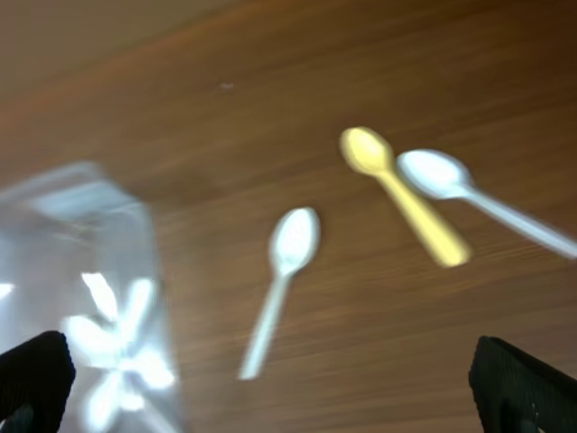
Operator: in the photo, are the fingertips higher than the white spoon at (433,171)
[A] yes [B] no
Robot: B
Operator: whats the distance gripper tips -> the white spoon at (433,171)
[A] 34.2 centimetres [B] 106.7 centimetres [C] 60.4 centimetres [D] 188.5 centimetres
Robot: A
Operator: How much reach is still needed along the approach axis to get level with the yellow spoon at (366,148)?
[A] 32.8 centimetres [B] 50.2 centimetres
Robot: A
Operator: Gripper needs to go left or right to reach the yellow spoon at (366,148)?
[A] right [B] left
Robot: A
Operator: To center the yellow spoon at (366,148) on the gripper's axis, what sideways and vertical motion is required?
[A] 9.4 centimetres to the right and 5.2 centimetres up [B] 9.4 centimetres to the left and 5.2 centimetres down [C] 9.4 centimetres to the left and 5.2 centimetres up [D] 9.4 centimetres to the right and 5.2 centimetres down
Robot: D
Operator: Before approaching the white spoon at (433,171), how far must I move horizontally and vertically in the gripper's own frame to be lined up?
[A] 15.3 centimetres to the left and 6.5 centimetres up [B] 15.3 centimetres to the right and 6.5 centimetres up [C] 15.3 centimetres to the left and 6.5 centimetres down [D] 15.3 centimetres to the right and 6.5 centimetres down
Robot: D
